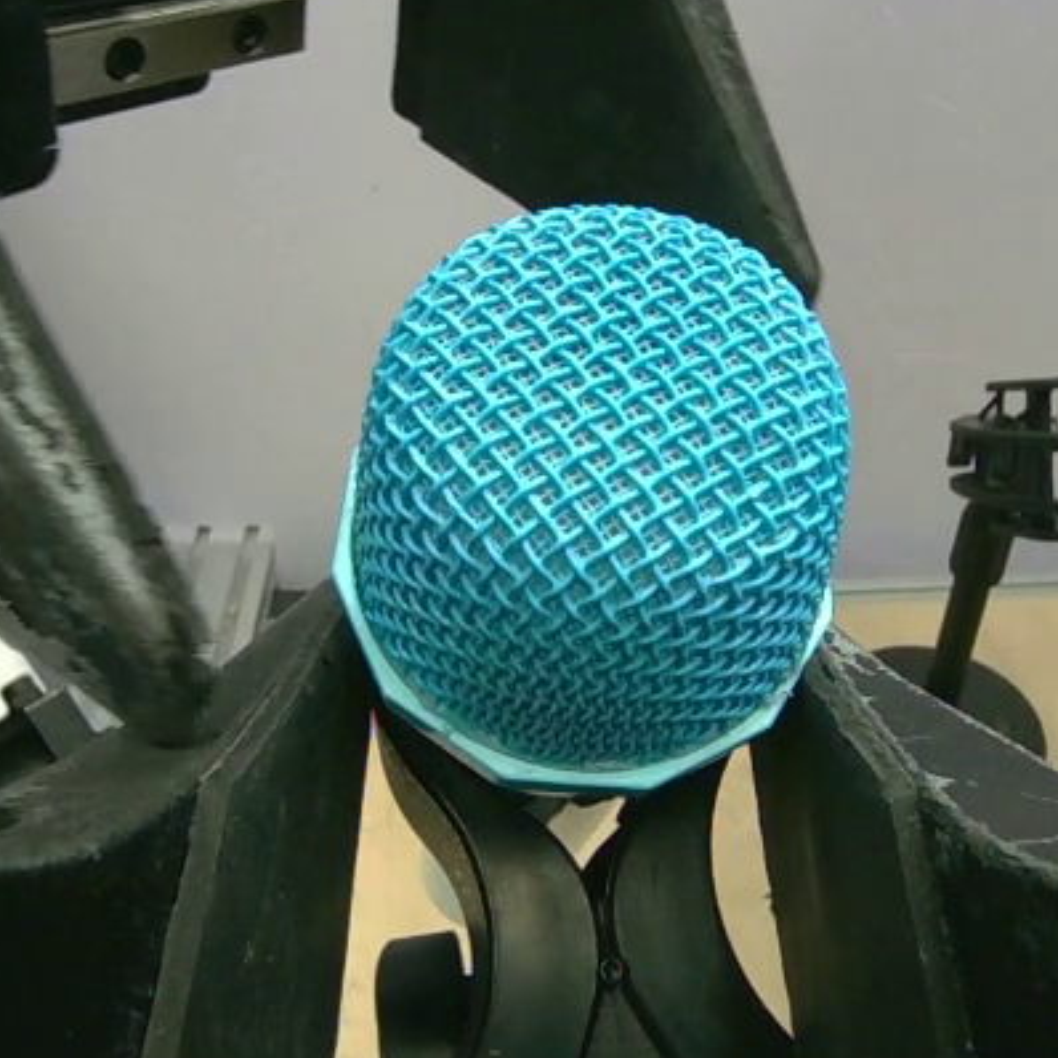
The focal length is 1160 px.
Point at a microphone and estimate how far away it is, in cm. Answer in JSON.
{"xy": [596, 498], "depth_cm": 9.2}
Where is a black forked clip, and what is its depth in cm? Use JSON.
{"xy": [604, 998], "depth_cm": 11.4}
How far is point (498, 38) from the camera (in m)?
0.153
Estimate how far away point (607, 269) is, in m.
0.099
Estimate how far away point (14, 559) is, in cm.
8.6
